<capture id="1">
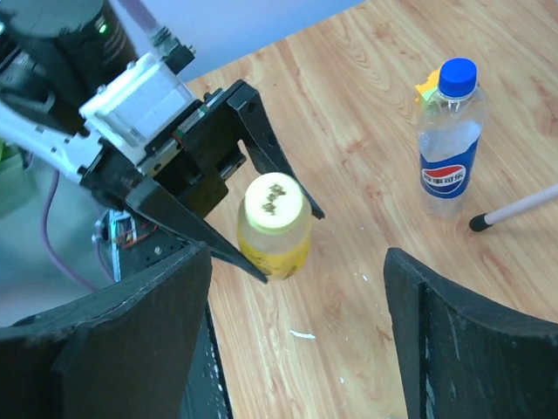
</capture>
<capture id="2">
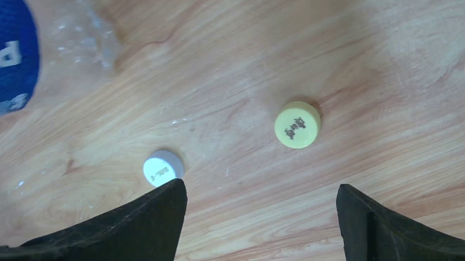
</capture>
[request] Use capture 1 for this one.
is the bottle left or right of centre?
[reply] right
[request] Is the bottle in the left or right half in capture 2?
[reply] left
